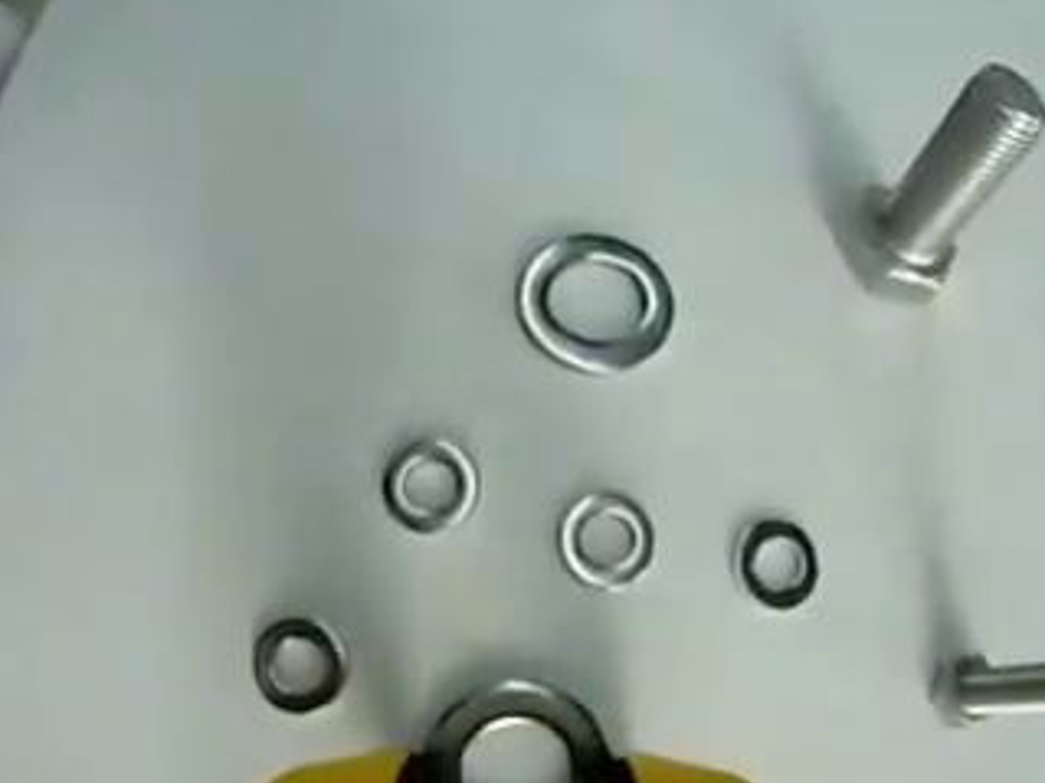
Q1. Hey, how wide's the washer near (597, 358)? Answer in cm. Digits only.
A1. 3.6

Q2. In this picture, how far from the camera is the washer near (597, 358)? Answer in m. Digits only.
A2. 0.152

